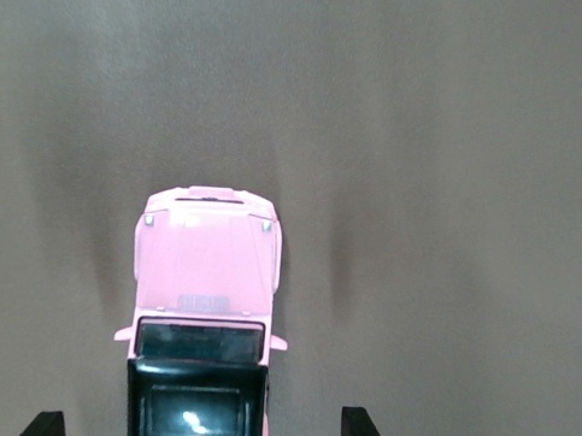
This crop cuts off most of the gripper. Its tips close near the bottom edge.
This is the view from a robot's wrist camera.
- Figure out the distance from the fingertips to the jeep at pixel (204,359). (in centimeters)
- 4.5 centimeters
